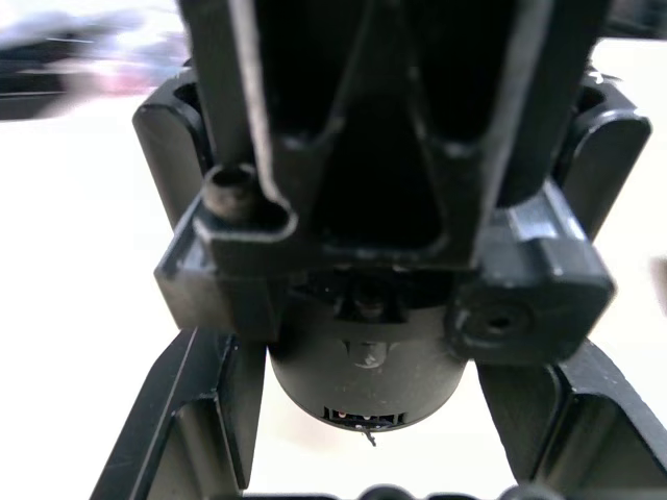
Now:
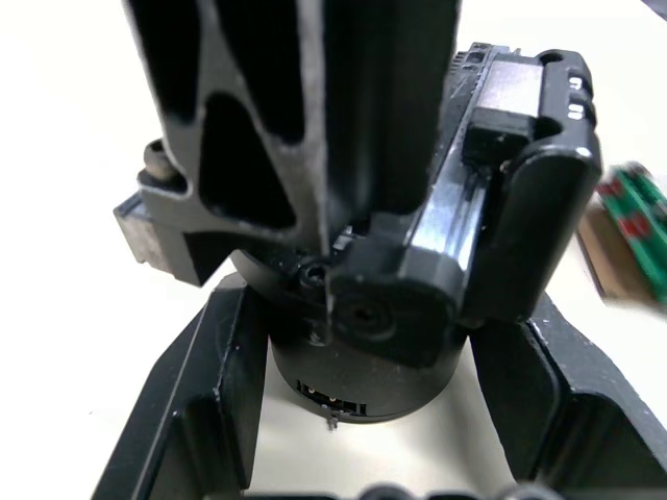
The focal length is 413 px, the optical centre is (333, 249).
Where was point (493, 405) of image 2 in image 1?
on the gripper
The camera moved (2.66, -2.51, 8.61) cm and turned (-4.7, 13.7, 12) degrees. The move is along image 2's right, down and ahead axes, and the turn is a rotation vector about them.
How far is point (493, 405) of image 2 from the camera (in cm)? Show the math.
Match in image 1: it moves with the camera, so can't triangulate
Depth by eye: about 7.7 cm
